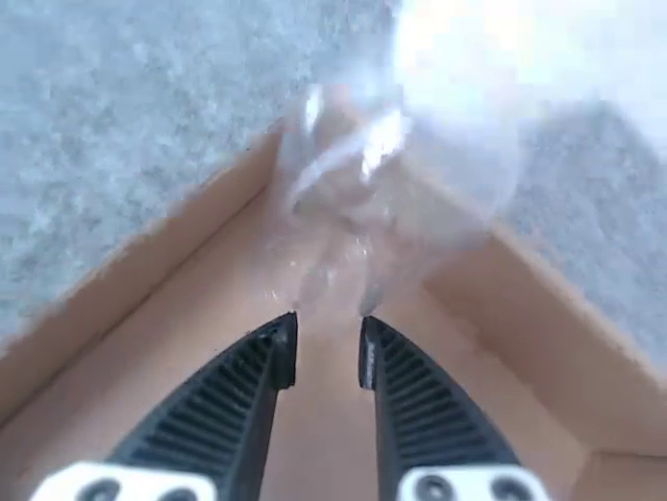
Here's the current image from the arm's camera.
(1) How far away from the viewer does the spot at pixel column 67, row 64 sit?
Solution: 20.6 cm
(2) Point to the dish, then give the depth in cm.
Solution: The camera can't see the dish from here.
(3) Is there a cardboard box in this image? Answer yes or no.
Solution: yes
